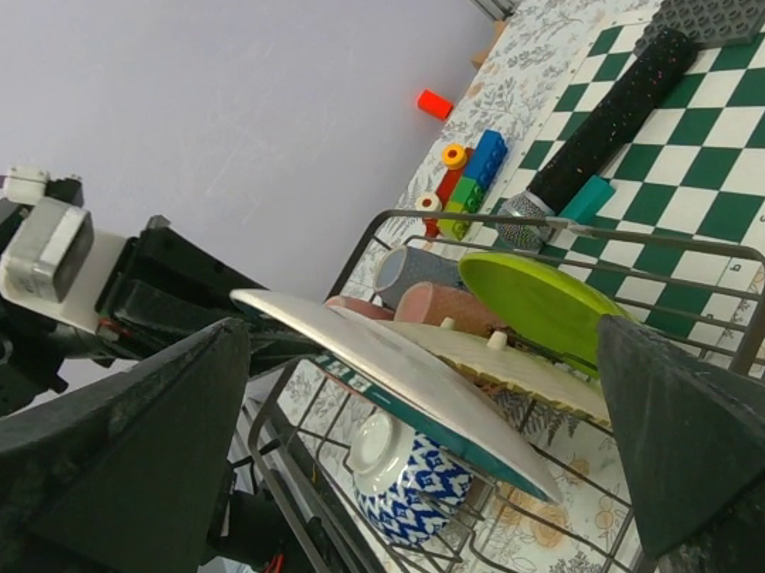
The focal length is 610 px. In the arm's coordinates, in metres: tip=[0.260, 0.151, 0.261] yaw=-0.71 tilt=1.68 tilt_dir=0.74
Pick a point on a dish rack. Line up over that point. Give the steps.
Dish rack: pixel (762, 328)
Spot straight below the gripper: right of the picture
Offset right in the picture ≈ 0.039 m (as if seen from straight overhead; perspective puts the point's pixel left of the landing spot)
Offset up in the picture ≈ 0.061 m
Picture right, in the arm's axes = (cos(yaw), sin(yaw)) = (cos(-0.71), sin(-0.71)) = (0.758, -0.652)
Picture up, in the arm's axes = (-sin(yaw), cos(yaw)) = (0.652, 0.758)
Move = offset right × picture right + offset up × picture up = 0.039 × (0.758, -0.652) + 0.061 × (0.652, 0.758) = (0.069, 0.021) m
Goal = tip + move = (0.260, 0.151) + (0.069, 0.021) = (0.329, 0.172) m
Length of the move = √(0.069² + 0.021²) = 0.072 m
Lined up before moving (within 0.02 m)? 0.072 ≥ 0.02, so no
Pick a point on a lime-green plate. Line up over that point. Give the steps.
Lime-green plate: pixel (558, 293)
Spot straight below the gripper: right of the picture
Offset right in the picture ≈ -0.037 m
Offset up in the picture ≈ 0.126 m
Picture right, in the arm's axes = (cos(yaw), sin(yaw)) = (cos(-0.71), sin(-0.71)) = (0.758, -0.652)
Picture up, in the arm's axes = (-sin(yaw), cos(yaw)) = (0.652, 0.758)
Move = offset right × picture right + offset up × picture up = -0.037 × (0.758, -0.652) + 0.126 × (0.652, 0.758) = (0.054, 0.120) m
Goal = tip + move = (0.260, 0.151) + (0.054, 0.120) = (0.314, 0.271) m
Length of the move = √(0.054² + 0.120²) = 0.132 m
Lined up before moving (within 0.02 m)? 0.132 ≥ 0.02, so no
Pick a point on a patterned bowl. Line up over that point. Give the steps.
Patterned bowl: pixel (408, 480)
Spot straight below the gripper: right of the picture
Offset right in the picture ≈ -0.224 m
Offset up in the picture ≈ 0.120 m
Picture right, in the arm's axes = (cos(yaw), sin(yaw)) = (cos(-0.71), sin(-0.71)) = (0.758, -0.652)
Picture up, in the arm's axes = (-sin(yaw), cos(yaw)) = (0.652, 0.758)
Move = offset right × picture right + offset up × picture up = -0.224 × (0.758, -0.652) + 0.120 × (0.652, 0.758) = (-0.092, 0.237) m
Goal = tip + move = (0.260, 0.151) + (-0.092, 0.237) = (0.168, 0.388) m
Length of the move = √((-0.092)² + 0.237²) = 0.254 m
Lined up before moving (within 0.02 m)? 0.254 ≥ 0.02, so no
